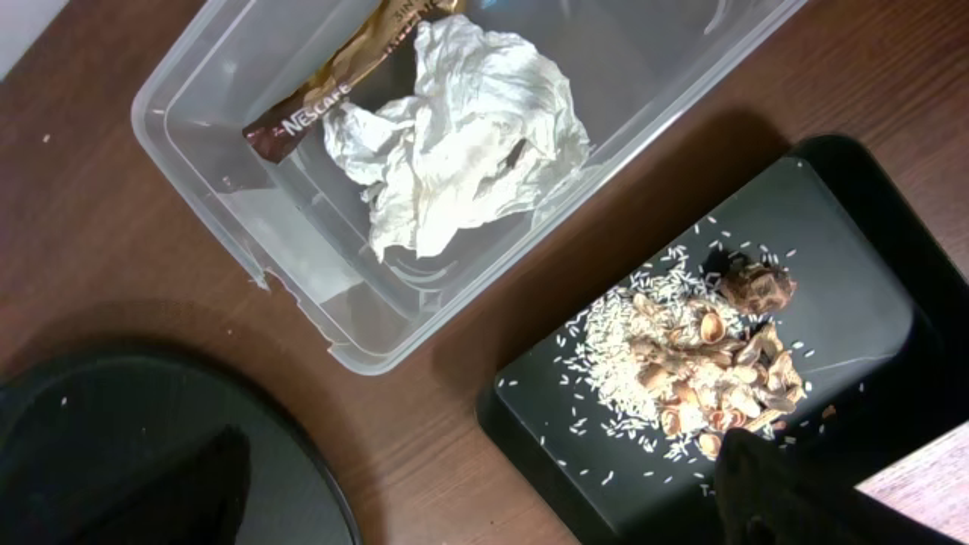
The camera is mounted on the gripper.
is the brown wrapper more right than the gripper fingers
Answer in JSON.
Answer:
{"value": false}
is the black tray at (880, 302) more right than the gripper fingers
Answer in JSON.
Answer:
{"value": true}
